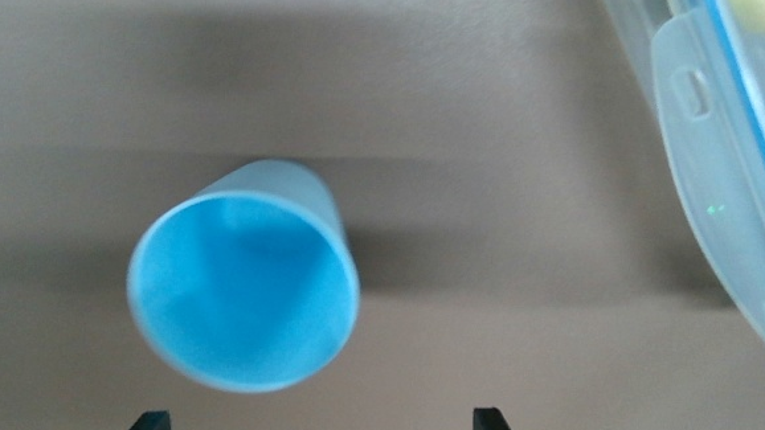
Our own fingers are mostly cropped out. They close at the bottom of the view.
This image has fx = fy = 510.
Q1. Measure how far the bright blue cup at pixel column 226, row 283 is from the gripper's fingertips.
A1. 8.8 centimetres

